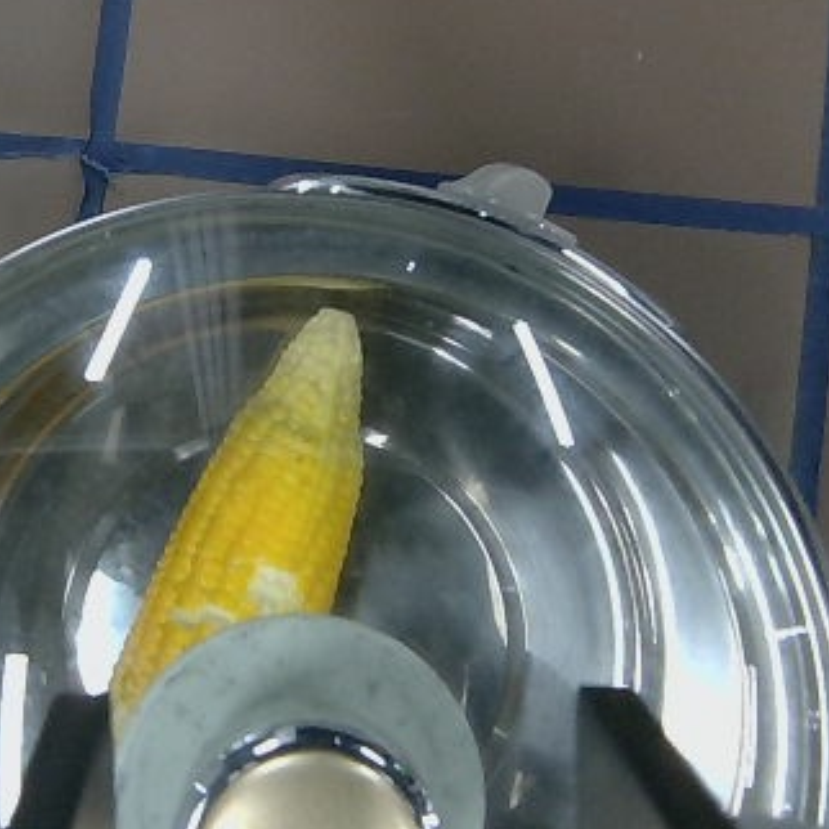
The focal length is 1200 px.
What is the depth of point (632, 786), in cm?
12.8
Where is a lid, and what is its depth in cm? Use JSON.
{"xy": [575, 518], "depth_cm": 34.0}
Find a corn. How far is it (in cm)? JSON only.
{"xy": [256, 547], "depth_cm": 29.8}
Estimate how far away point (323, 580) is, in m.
0.30
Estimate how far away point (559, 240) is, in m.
0.28
